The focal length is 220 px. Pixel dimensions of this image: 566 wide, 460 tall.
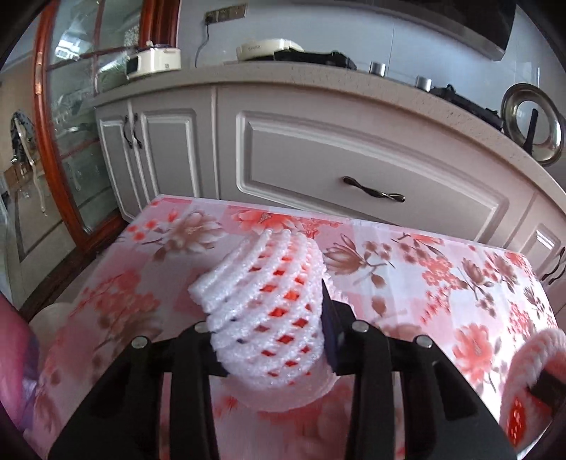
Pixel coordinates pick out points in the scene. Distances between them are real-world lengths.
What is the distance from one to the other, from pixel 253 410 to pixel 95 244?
133.8cm

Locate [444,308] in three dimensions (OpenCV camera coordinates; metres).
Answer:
(0.178, 0.084, 0.180)

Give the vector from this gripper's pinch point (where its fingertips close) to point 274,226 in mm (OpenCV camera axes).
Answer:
(-9, -42, 133)

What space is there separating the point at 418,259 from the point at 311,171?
0.880 ft

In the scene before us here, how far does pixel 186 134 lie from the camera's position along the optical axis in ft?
1.59

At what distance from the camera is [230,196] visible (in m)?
0.55

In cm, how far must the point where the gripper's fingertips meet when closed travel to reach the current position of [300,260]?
3.3

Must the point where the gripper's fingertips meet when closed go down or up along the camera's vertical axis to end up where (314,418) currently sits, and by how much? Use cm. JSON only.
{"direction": "down", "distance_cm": 9.3}

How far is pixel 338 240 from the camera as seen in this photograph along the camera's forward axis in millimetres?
254

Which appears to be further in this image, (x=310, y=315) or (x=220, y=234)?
(x=220, y=234)

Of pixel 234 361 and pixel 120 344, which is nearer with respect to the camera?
pixel 234 361

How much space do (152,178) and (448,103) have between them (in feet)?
2.73

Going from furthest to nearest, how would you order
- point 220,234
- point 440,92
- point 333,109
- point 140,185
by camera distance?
point 140,185, point 440,92, point 333,109, point 220,234

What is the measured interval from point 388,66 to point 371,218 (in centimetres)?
69.1

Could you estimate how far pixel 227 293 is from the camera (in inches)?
3.63

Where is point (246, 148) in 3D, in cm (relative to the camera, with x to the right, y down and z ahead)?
(-8.0, -18.4, 45.1)

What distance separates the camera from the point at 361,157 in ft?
1.19

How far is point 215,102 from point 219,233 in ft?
1.10

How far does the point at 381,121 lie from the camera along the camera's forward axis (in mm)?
307

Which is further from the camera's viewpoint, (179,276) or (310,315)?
(179,276)

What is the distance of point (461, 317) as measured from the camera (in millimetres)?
169

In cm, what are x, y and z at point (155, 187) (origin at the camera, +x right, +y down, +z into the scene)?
(-45.5, -16.0, 67.2)

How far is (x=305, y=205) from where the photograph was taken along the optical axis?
1.551ft

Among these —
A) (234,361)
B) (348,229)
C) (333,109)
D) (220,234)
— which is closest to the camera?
(234,361)

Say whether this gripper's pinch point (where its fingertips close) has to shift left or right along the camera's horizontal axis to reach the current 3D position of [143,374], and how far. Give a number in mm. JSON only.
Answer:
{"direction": "left", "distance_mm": 45}

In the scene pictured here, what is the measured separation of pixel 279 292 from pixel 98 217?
140.2 cm

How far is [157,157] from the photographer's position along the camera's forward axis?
22.97 inches
